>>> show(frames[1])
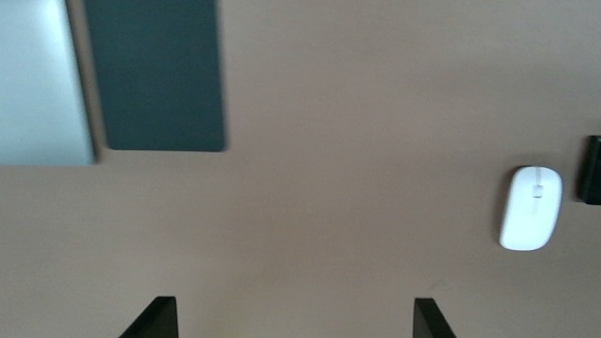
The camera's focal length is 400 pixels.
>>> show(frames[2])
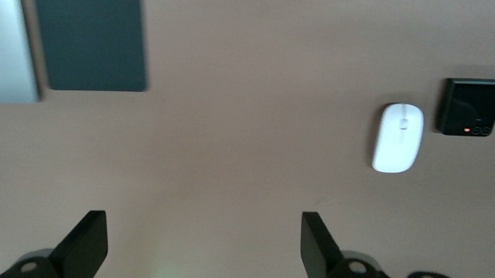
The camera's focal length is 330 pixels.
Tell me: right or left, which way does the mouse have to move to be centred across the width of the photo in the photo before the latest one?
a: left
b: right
a

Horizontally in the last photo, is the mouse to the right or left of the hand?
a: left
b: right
b

